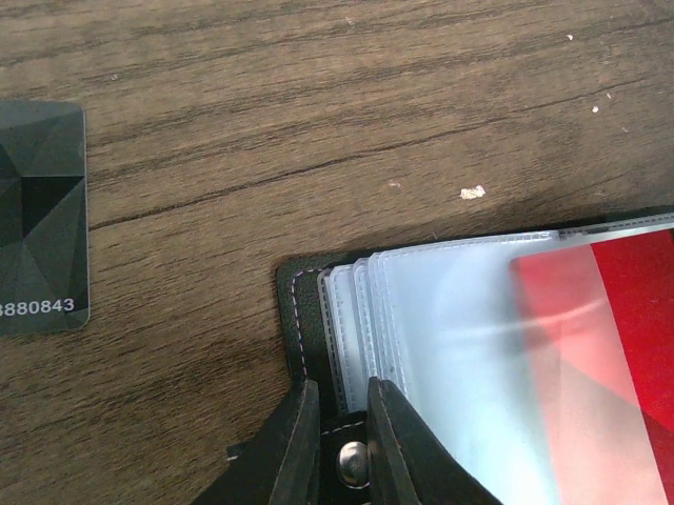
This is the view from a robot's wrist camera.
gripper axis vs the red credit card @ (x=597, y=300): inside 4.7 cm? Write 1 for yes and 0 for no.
0

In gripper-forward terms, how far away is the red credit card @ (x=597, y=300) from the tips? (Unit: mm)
33 mm

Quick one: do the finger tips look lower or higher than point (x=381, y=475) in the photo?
higher

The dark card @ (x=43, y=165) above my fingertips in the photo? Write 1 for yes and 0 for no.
1

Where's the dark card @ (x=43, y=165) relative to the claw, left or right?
left

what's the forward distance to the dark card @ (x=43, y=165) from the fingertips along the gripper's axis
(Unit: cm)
2.3 cm

